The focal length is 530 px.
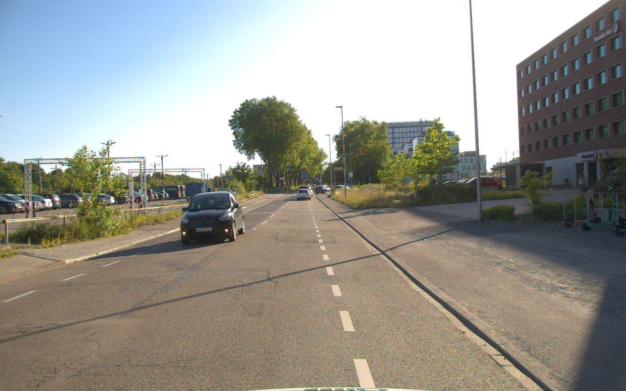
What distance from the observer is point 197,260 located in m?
11.4

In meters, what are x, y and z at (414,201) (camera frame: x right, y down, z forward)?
(6.72, 0.60, 36.64)

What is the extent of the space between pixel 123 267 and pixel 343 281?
4844 millimetres

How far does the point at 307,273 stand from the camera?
943 cm

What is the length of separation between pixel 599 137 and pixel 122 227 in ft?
195

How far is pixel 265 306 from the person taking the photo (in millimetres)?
6844

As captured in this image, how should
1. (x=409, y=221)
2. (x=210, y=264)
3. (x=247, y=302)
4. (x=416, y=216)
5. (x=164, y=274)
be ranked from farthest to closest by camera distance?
(x=416, y=216) → (x=409, y=221) → (x=210, y=264) → (x=164, y=274) → (x=247, y=302)

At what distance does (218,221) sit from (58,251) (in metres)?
4.61

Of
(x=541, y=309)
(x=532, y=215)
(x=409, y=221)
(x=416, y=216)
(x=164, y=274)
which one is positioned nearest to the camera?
(x=541, y=309)

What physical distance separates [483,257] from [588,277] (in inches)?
108

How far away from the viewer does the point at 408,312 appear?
665cm

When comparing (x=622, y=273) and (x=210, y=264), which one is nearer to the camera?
(x=622, y=273)

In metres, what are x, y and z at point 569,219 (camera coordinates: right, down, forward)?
(7.90, 0.80, 16.54)

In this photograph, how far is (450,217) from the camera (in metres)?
21.0

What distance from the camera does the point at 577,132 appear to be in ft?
229

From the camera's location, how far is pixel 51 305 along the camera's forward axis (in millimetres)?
7225

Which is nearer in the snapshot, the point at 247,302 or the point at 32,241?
the point at 247,302

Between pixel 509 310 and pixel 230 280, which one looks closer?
pixel 509 310

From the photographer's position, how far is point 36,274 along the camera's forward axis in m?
10.3

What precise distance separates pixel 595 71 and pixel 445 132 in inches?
1294

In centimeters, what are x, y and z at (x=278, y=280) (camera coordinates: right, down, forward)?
(-66, 139, 877)

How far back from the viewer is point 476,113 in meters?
21.0

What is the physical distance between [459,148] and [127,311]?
1507 inches
